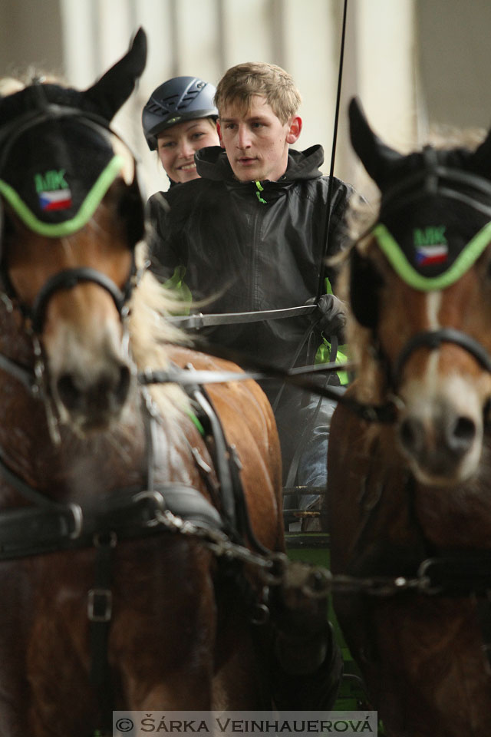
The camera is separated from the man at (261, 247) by 3.83 meters.
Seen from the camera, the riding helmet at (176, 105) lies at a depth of 4.44 meters.
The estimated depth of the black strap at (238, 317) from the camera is 3.71 meters.
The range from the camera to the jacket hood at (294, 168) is 3.88 meters.
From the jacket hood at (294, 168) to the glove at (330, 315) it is 0.43 meters.
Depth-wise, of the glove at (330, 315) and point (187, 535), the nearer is point (187, 535).
